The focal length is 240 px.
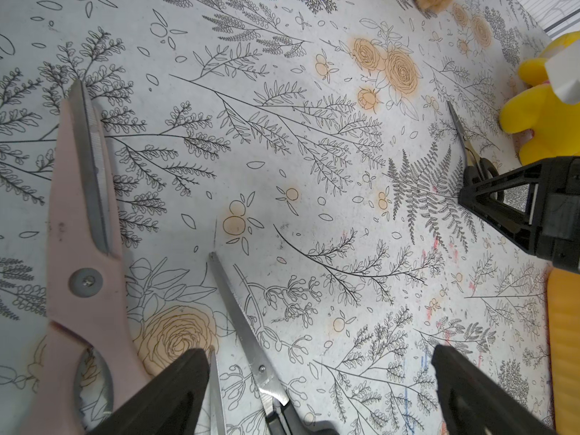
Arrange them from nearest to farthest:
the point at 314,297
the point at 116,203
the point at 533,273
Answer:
1. the point at 116,203
2. the point at 314,297
3. the point at 533,273

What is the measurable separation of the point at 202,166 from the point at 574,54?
0.819 feet

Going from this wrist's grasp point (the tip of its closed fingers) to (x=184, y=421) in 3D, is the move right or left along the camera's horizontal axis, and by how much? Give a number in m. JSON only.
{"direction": "left", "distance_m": 0.046}

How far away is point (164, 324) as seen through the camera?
13.2cm

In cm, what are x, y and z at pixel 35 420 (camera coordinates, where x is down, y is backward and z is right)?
(7.6, -10.8, -10.0)

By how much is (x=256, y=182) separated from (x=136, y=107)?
0.072m

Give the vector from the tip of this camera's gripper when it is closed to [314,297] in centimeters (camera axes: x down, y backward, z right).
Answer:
(-0.1, -6.8, 0.7)

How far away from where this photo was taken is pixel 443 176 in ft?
0.729

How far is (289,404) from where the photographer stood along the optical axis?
14.3cm

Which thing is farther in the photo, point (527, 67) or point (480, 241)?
point (527, 67)

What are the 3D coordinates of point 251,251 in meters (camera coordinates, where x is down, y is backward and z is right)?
(0.019, -0.152, -0.022)

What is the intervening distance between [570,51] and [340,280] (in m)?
0.212

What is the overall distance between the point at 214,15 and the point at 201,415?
21.9 centimetres

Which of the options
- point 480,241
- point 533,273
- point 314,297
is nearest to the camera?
point 314,297

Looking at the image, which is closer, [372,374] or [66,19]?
[66,19]

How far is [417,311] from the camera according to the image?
191 mm

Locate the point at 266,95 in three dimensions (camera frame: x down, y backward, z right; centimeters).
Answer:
(-7.7, -16.8, -1.5)

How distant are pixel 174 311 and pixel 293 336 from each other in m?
0.070

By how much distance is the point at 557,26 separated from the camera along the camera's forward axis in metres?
0.355

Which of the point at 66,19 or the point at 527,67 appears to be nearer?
the point at 66,19

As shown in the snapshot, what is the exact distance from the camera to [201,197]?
146mm

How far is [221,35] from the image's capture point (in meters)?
0.162

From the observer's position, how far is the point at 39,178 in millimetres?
124

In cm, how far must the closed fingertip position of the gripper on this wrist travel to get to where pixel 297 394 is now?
7.6

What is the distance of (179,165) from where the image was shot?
0.474 feet

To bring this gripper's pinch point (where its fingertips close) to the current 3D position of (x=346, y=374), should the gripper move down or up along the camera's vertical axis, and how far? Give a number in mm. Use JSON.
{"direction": "down", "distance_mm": 49}

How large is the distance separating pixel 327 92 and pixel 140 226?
0.150m
